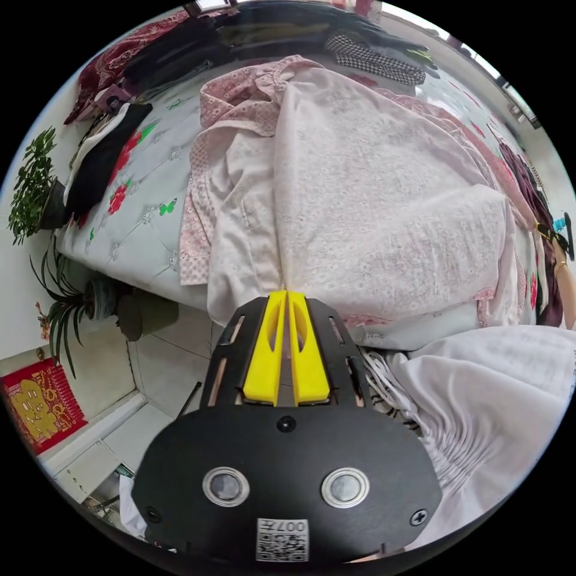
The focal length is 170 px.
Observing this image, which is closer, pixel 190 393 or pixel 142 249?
pixel 142 249

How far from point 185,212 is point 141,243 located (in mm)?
99

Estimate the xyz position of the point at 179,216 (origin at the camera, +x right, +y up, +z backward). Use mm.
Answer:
(-158, 110, -198)

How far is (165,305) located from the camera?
0.939 m

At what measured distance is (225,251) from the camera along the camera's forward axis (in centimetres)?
17.9

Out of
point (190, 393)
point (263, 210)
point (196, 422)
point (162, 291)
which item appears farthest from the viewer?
point (190, 393)

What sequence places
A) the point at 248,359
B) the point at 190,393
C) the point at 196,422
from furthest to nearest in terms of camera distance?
1. the point at 190,393
2. the point at 248,359
3. the point at 196,422

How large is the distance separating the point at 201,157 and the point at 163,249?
14.6 centimetres

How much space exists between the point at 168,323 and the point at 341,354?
126.7cm

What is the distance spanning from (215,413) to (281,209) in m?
0.179

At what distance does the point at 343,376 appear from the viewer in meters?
0.066

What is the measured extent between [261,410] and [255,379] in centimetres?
1.7

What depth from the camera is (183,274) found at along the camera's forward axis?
19.2 cm

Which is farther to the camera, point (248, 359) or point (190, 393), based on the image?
point (190, 393)

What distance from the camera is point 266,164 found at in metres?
0.171

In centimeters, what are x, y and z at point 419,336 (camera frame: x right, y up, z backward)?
(17.3, -5.9, -18.2)

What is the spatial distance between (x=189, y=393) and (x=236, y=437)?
1514mm

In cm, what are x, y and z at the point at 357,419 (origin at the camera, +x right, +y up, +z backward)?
(2.4, -4.4, -4.6)

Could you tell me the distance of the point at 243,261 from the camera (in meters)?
0.179

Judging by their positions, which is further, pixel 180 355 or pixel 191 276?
pixel 180 355

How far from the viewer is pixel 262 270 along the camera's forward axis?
0.585 feet

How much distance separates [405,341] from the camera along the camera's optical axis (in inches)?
7.34

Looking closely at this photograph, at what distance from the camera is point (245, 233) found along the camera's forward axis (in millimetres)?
180
